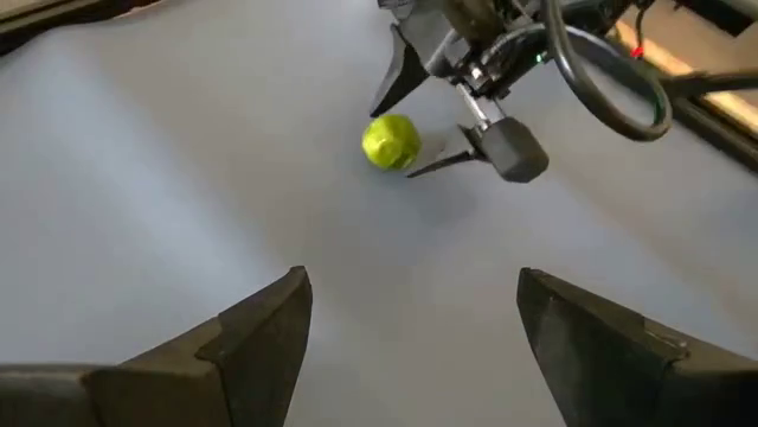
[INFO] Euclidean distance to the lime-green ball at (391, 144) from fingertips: 23.7 centimeters
